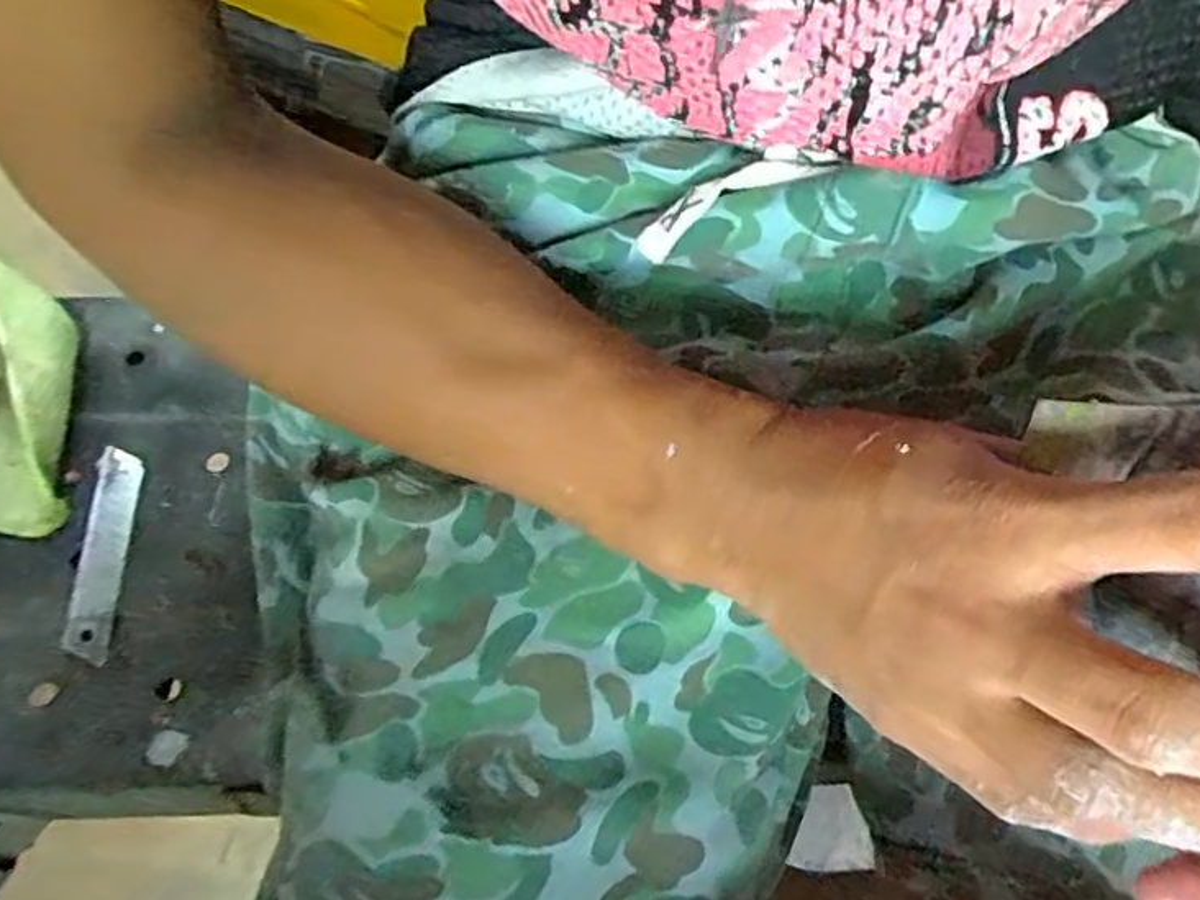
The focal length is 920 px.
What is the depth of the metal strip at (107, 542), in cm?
42.0
